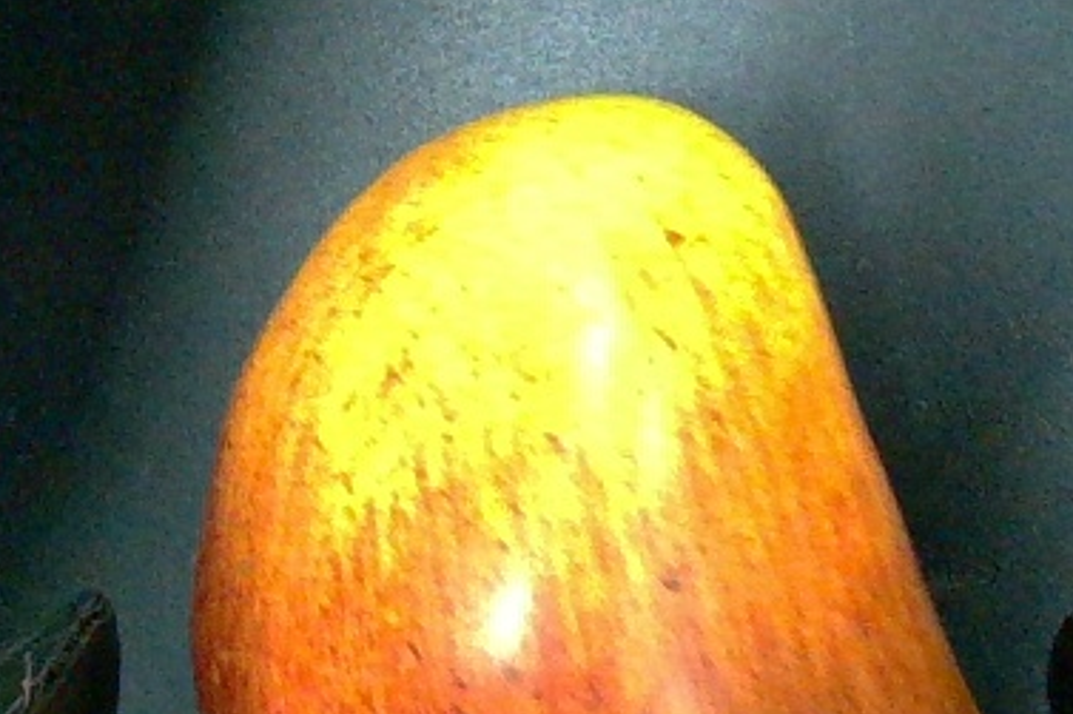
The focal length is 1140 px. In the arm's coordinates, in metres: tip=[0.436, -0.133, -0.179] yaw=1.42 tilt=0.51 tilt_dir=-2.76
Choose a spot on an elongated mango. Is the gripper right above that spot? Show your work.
Elongated mango: at (579, 544)
Going straight down, the gripper lands at: (579, 643)
Error right in the image ≈ 0.005 m
Error up in the image ≈ 0.015 m
Image right, in the arm's axes = (cos(yaw), sin(yaw)) = (cos(1.42), sin(1.42)) = (0.150, 0.989)
Image up, in the arm's axes = (-sin(yaw), cos(yaw)) = (-0.989, 0.150)
Move = error right × image right + error up × image up = 0.005 × (0.150, 0.989) + 0.015 × (-0.989, 0.150) = (-0.014, 0.007) m
Target = tip + move = (0.436, -0.133) + (-0.014, 0.007) = (0.422, -0.126) m
Length of the move = √((-0.014)² + 0.007²) = 0.016 m
Lined up (within 0.02 m)? 0.016 < 0.02, so yes
